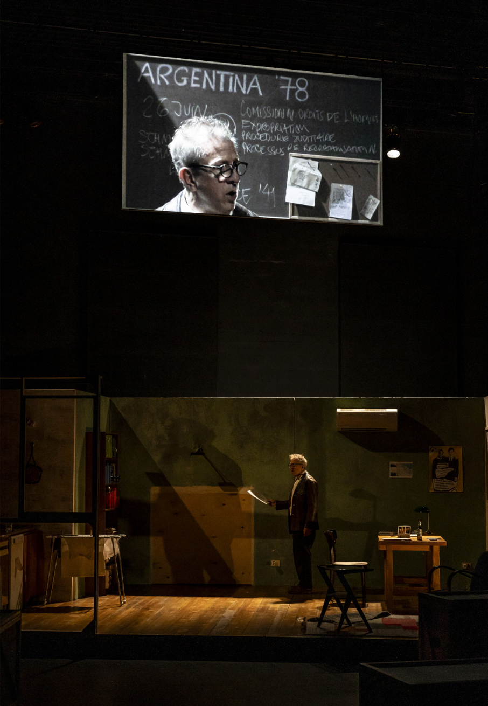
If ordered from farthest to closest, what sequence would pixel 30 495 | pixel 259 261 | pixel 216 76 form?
1. pixel 259 261
2. pixel 30 495
3. pixel 216 76

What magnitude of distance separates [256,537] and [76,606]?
2435 mm

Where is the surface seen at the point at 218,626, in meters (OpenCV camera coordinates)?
(-0.24, 2.57, 7.01)

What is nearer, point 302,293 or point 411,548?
point 411,548

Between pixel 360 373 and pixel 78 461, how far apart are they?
4001 millimetres

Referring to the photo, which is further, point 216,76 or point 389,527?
point 389,527

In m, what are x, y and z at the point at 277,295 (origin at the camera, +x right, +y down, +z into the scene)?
(0.45, -0.78, 10.09)

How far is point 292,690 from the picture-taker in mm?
5609

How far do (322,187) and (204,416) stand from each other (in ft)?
11.8

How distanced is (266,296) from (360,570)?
164 inches

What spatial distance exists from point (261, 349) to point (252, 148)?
343 centimetres

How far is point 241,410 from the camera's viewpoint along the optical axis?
377 inches

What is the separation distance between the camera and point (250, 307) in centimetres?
1003

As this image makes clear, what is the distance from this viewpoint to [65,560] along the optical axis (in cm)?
770

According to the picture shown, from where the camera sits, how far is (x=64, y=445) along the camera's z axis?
327 inches

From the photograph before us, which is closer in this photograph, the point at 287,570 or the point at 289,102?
the point at 289,102

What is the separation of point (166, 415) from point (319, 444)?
78.3 inches

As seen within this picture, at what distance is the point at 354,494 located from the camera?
941 cm

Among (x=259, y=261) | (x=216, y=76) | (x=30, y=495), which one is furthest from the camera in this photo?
(x=259, y=261)

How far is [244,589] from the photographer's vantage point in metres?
9.13

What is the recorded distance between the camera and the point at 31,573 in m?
8.11

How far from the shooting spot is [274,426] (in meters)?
9.54

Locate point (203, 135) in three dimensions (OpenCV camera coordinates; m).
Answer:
(-0.39, -2.09, 7.14)
